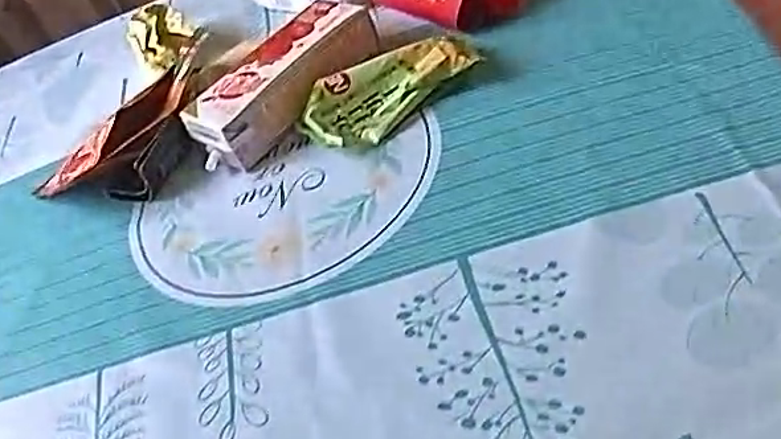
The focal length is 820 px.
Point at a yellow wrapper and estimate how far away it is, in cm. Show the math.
Position in the image: (362, 103)
Edge pixels: (304, 130), (481, 56)
Apparent span = √((481 − 304)² + (130 − 56)²) = 192 px
Real span ≈ 12.0 cm
Distance from the camera = focal length × real span / apparent span = 820 × 12.0 / 192 = 51.2 cm
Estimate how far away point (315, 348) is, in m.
0.409
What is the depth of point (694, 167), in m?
0.405
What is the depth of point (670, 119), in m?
0.430
